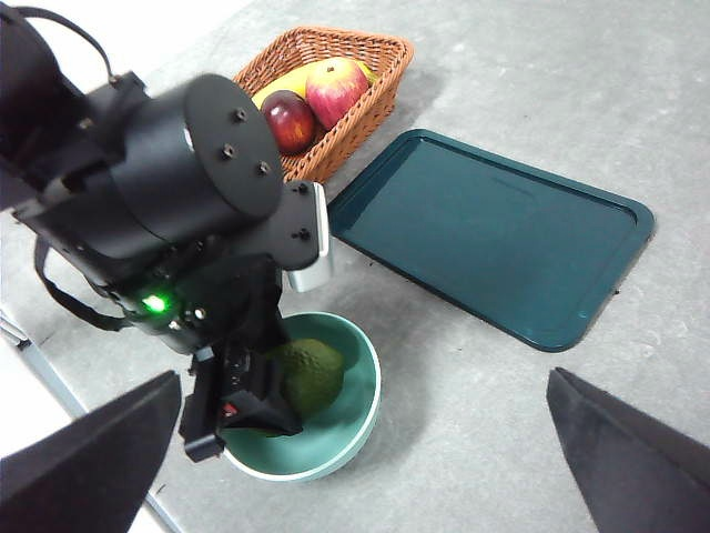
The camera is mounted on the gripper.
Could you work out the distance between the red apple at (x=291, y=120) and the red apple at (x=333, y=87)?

Just about 5.5 centimetres.

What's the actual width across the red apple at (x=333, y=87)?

Maybe 6.5 centimetres.

